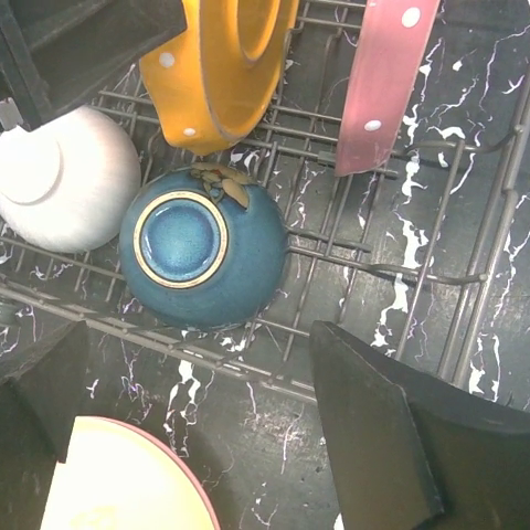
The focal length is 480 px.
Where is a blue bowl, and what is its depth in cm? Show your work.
Pixel: (204, 234)
Opposite edges: (119, 246), (286, 246)
Size in the image = 286 - 119 = 167 px
Physical size ~ 10.9 cm
Depth = focal length * physical size / size in the image = 480 * 10.9 / 167 = 31.3 cm
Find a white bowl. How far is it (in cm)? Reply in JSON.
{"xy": [64, 171], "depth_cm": 32.4}
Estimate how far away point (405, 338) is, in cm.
32.6
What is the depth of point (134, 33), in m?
0.183
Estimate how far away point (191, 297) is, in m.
0.296
